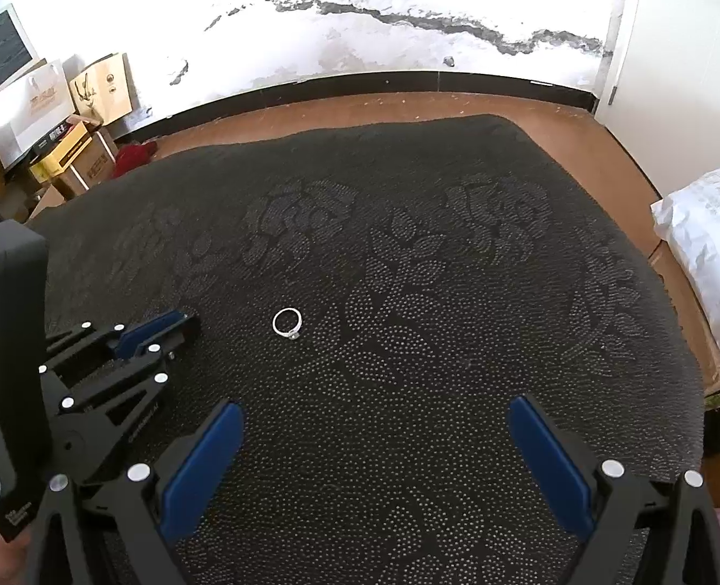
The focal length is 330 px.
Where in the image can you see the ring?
[287, 323]

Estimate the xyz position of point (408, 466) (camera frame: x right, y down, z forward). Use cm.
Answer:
(2.4, 8.8, 15.1)

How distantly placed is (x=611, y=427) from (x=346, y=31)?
58.11 inches

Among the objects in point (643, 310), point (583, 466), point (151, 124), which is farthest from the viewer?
point (151, 124)

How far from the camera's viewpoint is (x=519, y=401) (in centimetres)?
9.8

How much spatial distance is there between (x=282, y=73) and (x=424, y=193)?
1.35 m

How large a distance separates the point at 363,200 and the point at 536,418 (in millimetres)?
210

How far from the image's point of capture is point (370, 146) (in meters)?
0.30

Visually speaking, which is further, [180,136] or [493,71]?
[180,136]

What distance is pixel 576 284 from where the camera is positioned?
196mm

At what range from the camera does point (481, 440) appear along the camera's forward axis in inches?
6.01

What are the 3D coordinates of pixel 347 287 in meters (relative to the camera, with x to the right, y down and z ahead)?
(-0.008, -0.004, 0.213)

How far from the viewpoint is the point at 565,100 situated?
45.77 inches

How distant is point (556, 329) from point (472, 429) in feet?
0.28

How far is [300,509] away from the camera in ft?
0.47

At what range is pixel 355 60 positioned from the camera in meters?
1.15

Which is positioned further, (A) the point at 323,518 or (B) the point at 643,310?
(B) the point at 643,310

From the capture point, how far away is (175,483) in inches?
2.51
